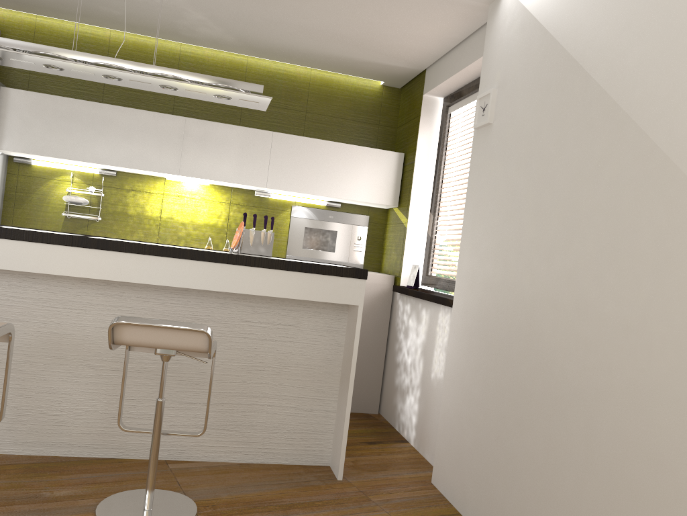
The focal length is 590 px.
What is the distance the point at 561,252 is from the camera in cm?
237

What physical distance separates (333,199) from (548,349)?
8.82 feet

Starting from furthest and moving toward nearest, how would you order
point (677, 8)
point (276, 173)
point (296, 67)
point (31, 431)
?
point (296, 67), point (276, 173), point (31, 431), point (677, 8)

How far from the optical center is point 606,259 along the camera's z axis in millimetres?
2095

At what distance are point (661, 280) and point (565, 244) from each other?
538mm

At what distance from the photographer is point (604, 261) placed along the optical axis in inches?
82.9

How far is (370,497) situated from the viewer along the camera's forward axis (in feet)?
9.84

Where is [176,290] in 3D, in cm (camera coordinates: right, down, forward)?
(-89, 17, 315)

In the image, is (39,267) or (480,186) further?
(480,186)

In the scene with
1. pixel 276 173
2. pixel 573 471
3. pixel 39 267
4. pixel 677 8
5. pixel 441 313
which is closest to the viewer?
pixel 677 8

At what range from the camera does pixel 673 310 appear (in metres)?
1.78

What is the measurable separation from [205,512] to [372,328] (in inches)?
87.8

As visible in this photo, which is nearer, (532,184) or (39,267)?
(532,184)

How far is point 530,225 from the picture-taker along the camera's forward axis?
261 cm

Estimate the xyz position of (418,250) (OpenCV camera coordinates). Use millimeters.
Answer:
(575, -59, 4573)

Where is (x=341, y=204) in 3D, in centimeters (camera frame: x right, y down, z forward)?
(-2, -45, 499)

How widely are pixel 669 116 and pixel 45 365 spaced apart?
296 cm

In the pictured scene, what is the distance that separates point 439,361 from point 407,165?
1711mm

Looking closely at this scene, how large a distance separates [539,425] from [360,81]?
3.45 m

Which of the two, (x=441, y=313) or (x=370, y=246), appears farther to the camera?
(x=370, y=246)

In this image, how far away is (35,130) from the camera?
413cm

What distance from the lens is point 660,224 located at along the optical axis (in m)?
1.87

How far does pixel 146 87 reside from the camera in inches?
130
